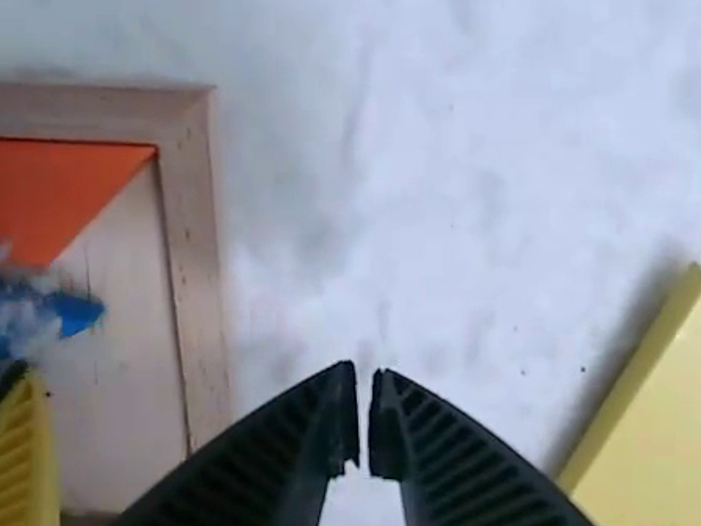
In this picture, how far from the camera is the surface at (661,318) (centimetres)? about 15.2cm
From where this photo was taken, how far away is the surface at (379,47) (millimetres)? about 136mm
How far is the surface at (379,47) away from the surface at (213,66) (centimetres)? about 3.2cm
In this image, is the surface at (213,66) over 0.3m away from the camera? nope
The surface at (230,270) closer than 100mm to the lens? nope
